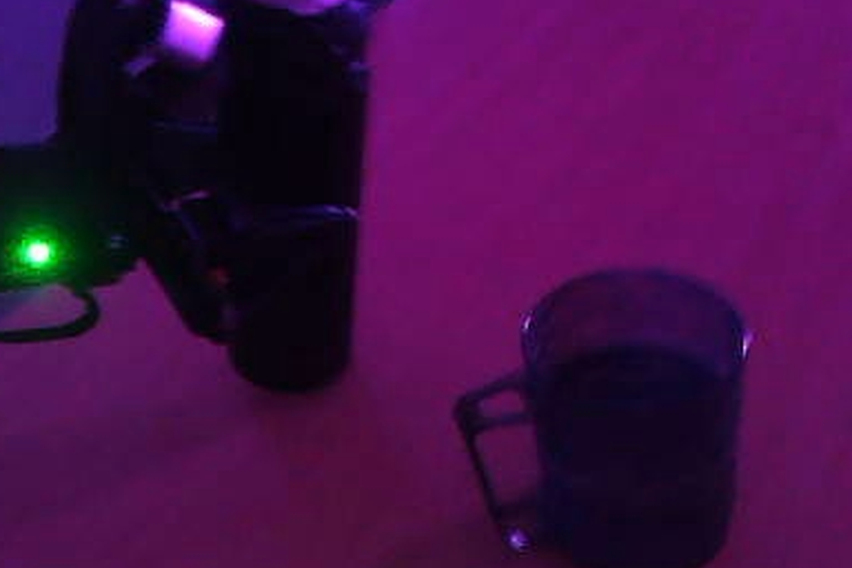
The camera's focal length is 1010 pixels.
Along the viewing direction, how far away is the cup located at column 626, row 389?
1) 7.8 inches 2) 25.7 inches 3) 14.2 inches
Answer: 3
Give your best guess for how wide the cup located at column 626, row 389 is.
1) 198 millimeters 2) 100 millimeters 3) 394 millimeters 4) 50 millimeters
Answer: 2
